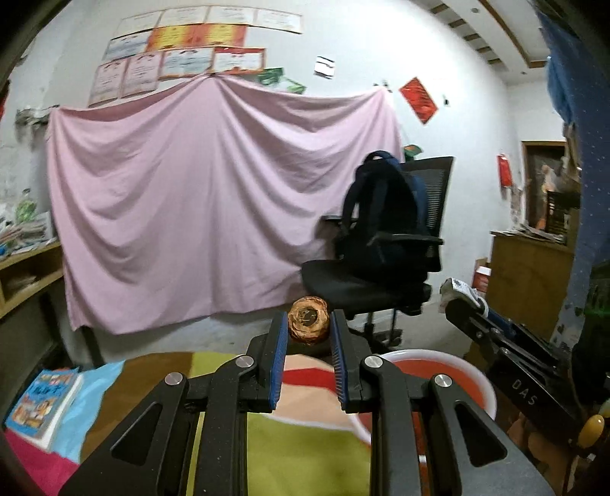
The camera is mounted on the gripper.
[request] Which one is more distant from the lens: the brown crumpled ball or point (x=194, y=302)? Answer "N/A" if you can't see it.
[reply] point (x=194, y=302)
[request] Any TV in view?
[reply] no
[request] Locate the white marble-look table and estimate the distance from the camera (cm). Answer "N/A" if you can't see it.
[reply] N/A
